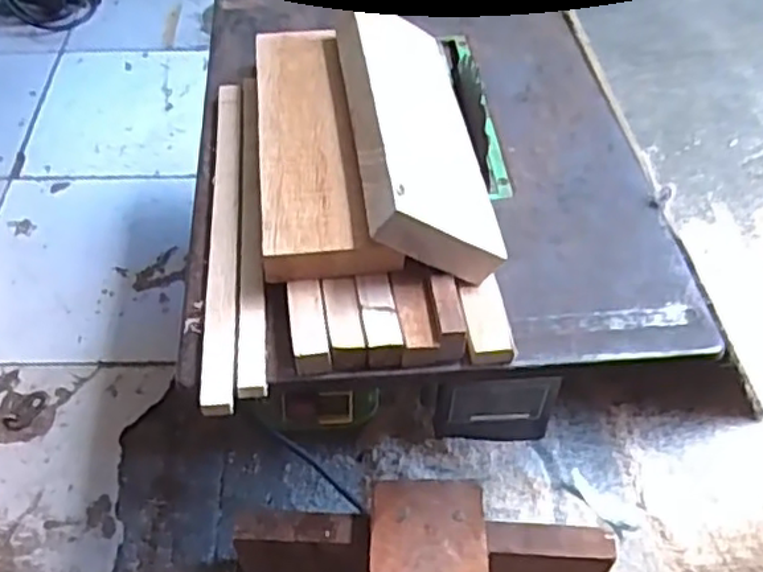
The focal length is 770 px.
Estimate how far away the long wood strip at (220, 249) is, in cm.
54.0
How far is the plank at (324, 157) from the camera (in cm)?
55.0
